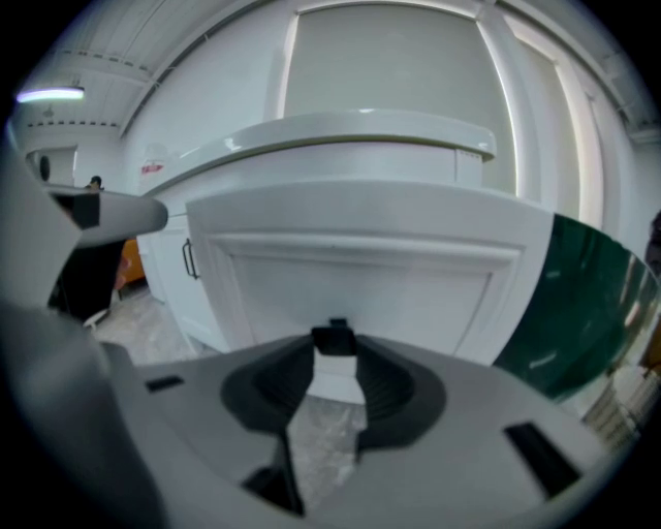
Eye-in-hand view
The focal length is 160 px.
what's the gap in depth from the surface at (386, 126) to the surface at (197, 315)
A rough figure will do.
24 centimetres

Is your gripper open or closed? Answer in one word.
Open

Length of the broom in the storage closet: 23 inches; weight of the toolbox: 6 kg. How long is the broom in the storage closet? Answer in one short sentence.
The broom is 23 inches long.

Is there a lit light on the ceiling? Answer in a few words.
Yes, at the upper left.

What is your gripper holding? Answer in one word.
Nothing

